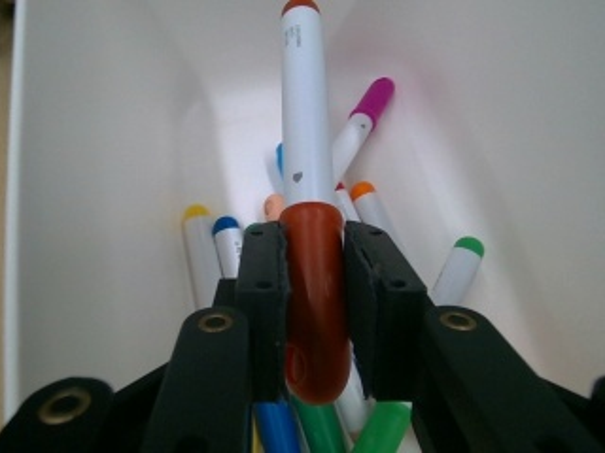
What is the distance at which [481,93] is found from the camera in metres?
0.21

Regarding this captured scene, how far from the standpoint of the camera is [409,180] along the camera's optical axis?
255 millimetres

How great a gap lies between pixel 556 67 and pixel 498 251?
0.313 ft

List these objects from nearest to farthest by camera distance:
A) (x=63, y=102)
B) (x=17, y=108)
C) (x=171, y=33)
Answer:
(x=17, y=108) < (x=63, y=102) < (x=171, y=33)

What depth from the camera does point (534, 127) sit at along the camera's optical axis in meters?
0.18

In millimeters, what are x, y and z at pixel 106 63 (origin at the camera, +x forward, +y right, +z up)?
(162, -80, 67)

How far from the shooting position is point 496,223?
22.1 centimetres

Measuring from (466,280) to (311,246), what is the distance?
5.74 inches

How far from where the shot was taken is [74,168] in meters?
0.12

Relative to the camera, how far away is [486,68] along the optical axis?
0.20m

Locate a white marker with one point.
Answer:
(307, 133)

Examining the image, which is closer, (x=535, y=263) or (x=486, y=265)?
(x=535, y=263)

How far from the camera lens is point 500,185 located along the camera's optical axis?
21.3 centimetres

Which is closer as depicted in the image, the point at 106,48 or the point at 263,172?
the point at 106,48

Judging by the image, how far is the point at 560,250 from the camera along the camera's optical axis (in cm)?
18.2

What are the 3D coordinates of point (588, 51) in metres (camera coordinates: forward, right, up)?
(0.150, 0.101, 0.062)

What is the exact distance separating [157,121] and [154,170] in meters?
0.03

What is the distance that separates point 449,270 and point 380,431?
0.09 metres
